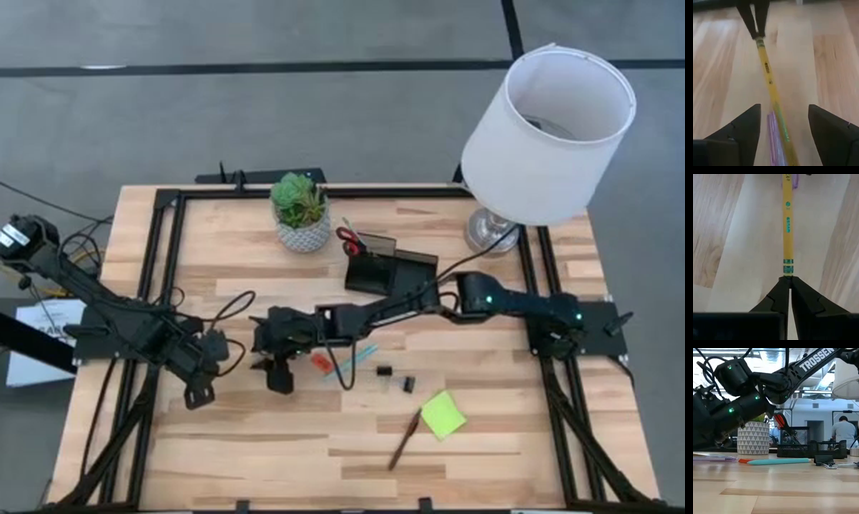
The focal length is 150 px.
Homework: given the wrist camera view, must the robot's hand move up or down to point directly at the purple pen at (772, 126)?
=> Down.
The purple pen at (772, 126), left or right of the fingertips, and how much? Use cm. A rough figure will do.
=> 1 cm left.
